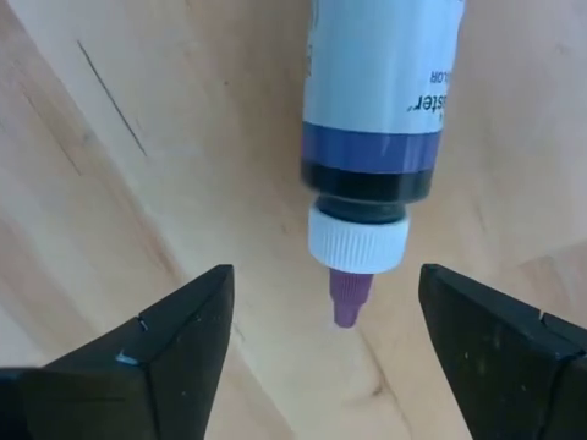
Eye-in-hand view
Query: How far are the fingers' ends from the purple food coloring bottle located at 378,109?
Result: approx 4.8cm
